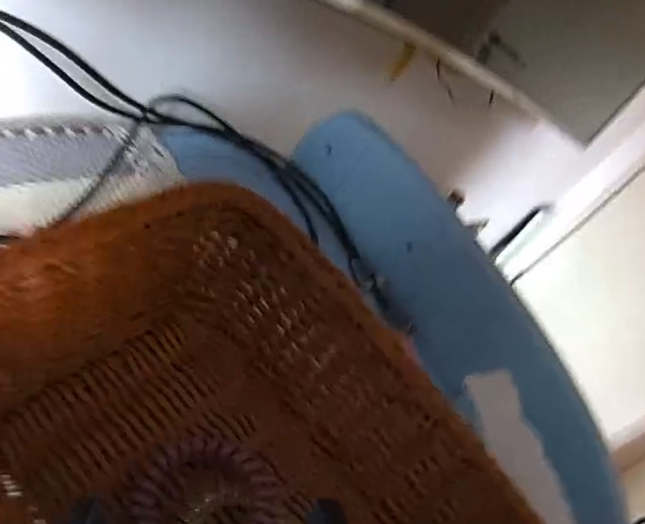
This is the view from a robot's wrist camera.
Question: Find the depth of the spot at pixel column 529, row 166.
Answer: 49.8 inches

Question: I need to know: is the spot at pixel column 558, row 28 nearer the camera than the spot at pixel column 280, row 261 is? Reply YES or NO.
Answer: NO

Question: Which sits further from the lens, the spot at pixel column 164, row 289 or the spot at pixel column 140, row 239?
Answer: the spot at pixel column 164, row 289

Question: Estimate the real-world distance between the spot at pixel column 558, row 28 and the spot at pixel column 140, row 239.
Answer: 14.3 inches

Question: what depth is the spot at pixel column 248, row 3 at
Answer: 13.1 inches

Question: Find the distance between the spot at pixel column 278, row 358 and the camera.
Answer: 9.9 inches

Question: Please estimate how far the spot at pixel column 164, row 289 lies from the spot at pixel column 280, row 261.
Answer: 2.2 inches

